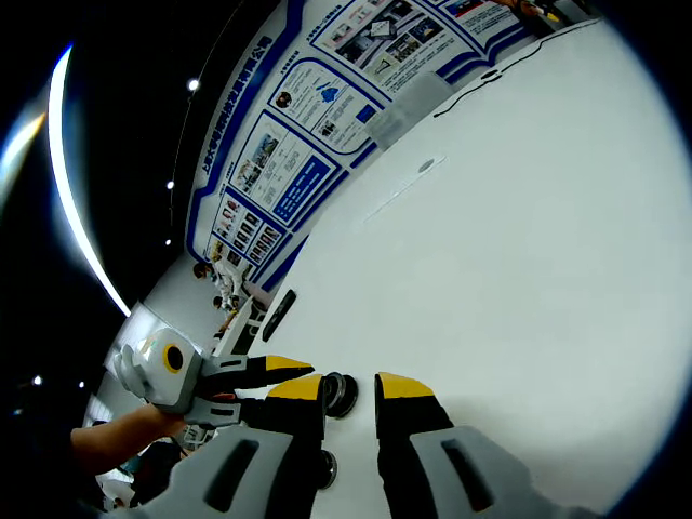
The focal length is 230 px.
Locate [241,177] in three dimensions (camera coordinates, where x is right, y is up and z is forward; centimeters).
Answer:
(-135.5, 111.9, 246.3)

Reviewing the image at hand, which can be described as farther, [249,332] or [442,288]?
[249,332]

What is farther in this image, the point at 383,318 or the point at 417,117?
the point at 417,117

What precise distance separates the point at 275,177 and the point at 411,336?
2646mm

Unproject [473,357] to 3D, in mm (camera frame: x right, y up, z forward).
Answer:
(78, -57, 123)

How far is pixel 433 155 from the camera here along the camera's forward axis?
1.359 ft

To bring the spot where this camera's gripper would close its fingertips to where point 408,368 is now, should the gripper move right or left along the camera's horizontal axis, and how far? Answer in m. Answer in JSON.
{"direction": "right", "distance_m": 0.041}

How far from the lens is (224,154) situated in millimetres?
2242

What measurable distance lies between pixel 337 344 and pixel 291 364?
0.078 m

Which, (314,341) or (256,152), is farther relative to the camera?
(256,152)

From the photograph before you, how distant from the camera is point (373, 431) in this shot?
141 mm

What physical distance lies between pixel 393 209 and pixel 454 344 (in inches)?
12.23

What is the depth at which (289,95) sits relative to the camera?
1681 millimetres

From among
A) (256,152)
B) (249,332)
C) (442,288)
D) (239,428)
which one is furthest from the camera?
(256,152)

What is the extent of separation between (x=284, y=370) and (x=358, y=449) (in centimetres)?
10.3

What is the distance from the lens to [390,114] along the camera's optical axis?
2.715 ft

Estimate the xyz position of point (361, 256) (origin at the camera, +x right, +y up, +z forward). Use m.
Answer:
(0.019, 0.019, 0.387)

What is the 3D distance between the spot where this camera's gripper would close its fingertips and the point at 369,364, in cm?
8.1

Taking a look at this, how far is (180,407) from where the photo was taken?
137mm

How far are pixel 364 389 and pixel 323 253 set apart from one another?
47.7 centimetres

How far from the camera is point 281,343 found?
447 millimetres

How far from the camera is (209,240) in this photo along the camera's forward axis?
3.406m

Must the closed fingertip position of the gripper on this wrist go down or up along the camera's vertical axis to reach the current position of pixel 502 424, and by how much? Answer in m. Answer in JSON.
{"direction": "down", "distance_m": 0.019}

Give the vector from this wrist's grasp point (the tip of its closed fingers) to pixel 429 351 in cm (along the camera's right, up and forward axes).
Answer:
(5.5, -0.1, 3.0)

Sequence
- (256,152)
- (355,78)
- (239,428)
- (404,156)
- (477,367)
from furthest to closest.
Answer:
(256,152), (355,78), (404,156), (477,367), (239,428)

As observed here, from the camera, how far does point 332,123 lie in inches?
73.16

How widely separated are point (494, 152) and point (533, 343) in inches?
10.02
